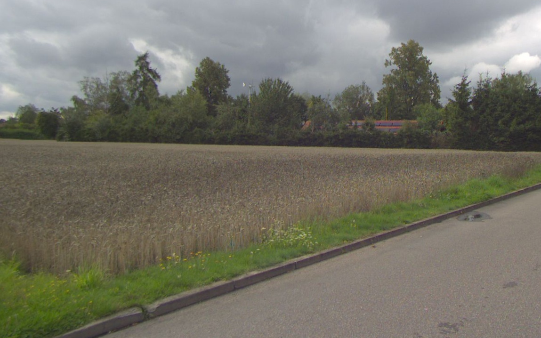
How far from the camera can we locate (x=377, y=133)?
56.1m

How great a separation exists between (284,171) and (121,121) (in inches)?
2967

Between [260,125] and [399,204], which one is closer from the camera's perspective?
[399,204]

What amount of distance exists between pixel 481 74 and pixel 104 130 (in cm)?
5981

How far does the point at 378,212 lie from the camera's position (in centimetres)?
865

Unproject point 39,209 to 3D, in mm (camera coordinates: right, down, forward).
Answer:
(-3446, 568, 7466)

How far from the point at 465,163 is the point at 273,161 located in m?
7.02

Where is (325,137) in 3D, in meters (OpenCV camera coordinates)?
(7.26, -3.92, 59.85)

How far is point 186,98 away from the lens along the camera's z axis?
75.7 metres

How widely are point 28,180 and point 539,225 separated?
34.9ft

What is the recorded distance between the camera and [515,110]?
4787cm

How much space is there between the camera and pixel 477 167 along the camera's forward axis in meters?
16.4

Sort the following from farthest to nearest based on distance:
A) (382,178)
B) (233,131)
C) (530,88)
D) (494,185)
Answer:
(233,131)
(530,88)
(494,185)
(382,178)

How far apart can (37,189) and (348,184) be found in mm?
5974

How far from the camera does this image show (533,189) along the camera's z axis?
14216 mm

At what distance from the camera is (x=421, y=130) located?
5349 centimetres

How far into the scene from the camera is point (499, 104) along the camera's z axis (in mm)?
48747

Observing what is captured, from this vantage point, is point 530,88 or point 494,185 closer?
point 494,185

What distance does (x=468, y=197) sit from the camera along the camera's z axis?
35.9ft

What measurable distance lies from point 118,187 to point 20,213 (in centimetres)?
243

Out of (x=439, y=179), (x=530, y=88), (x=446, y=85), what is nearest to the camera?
(x=439, y=179)

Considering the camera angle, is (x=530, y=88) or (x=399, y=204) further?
(x=530, y=88)

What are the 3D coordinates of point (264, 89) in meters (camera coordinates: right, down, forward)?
(-0.79, -11.03, 66.98)
